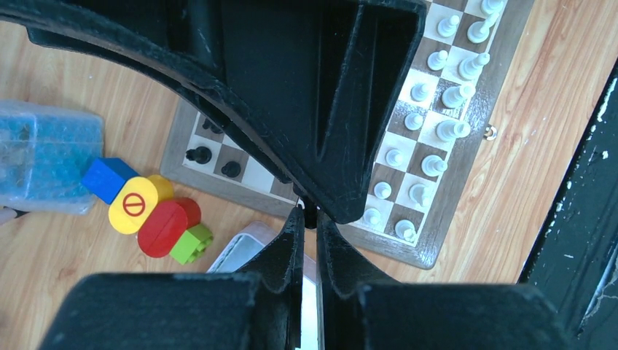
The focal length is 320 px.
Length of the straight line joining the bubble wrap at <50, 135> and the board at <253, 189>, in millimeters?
Straight line: 191 millimeters.
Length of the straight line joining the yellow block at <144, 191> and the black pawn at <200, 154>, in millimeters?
Straight line: 72 millimeters.
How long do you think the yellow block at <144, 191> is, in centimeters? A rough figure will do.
close to 7 centimeters
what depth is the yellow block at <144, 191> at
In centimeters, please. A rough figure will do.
31 centimeters, roughly.
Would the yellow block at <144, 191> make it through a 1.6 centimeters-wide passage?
Nope.
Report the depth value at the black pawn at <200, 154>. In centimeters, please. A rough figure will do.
That's 30 centimeters.
